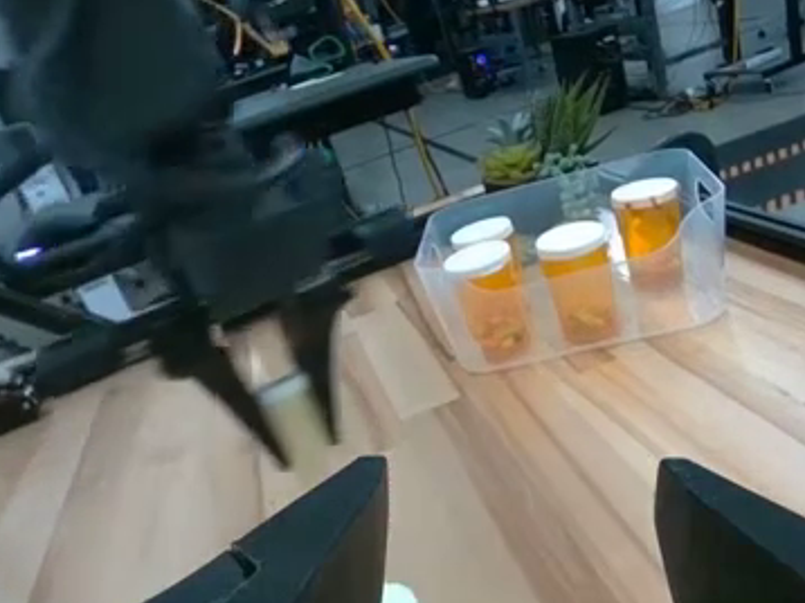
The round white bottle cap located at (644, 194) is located 43.0 cm from the end effector's fingertips.
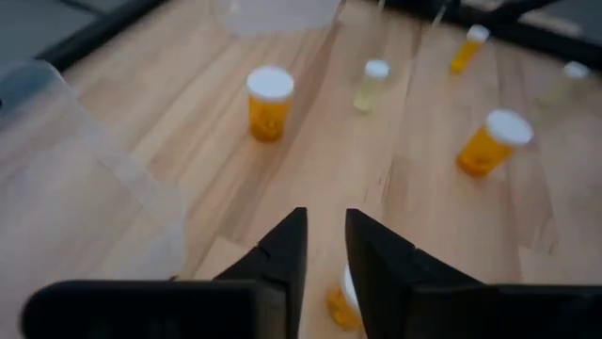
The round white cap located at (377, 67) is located 27.5 cm from the end effector's fingertips.
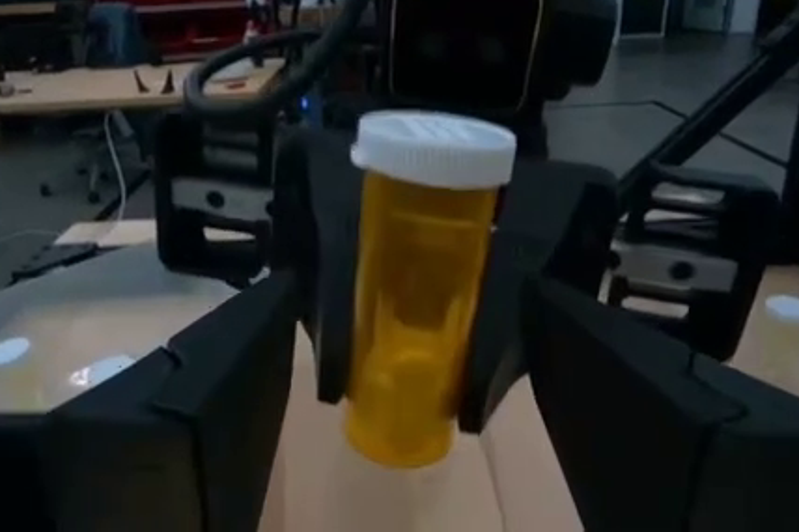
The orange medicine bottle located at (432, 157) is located 3.3 cm from the end effector's fingertips.
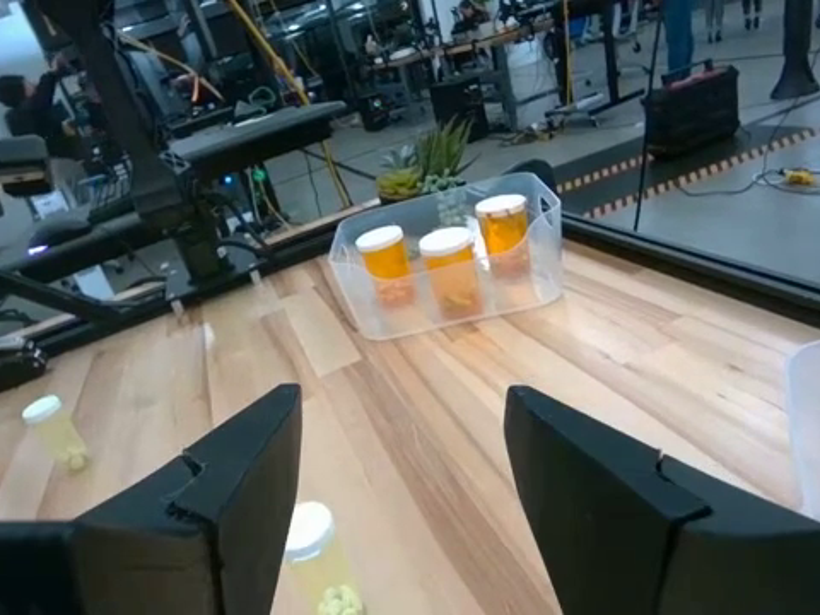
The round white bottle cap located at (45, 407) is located 40.5 cm from the end effector's fingertips.
